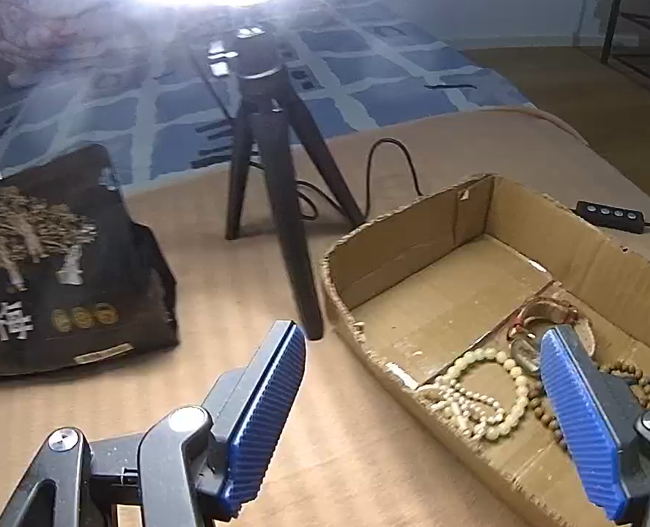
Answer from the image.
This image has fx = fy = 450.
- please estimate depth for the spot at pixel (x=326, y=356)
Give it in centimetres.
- Looks like 30.2 centimetres.
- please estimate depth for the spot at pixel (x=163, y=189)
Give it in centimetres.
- Looks like 45.2 centimetres.
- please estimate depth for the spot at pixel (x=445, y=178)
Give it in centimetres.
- Looks like 43.2 centimetres.
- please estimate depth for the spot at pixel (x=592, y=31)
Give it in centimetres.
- Looks like 163.6 centimetres.
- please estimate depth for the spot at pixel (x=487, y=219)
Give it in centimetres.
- Looks like 35.3 centimetres.
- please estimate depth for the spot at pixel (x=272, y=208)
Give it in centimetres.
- Looks like 28.6 centimetres.
